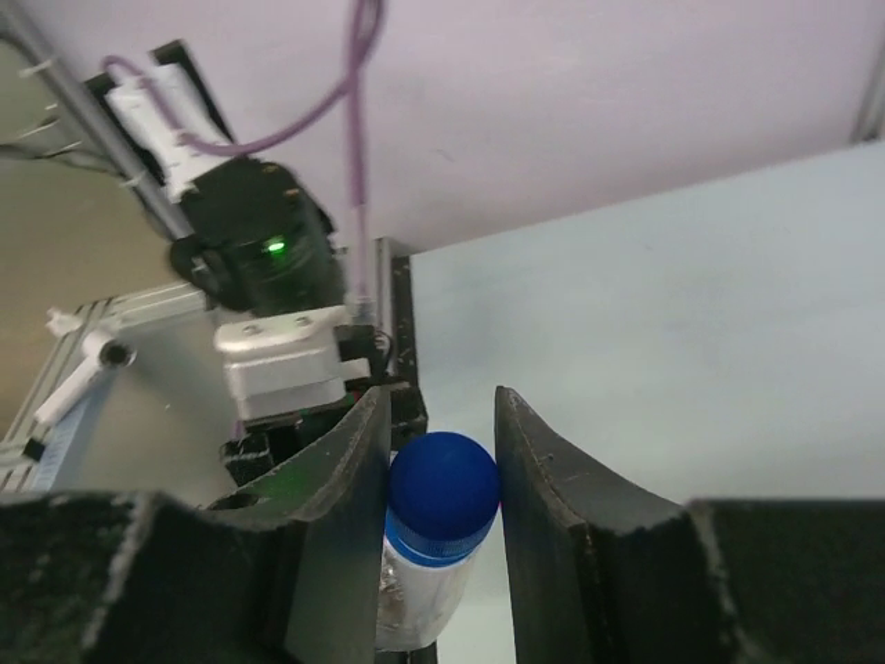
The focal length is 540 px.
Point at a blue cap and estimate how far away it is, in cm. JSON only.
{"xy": [444, 497], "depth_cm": 13.0}
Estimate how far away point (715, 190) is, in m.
0.771
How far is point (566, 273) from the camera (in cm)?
73.4
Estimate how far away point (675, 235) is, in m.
0.730
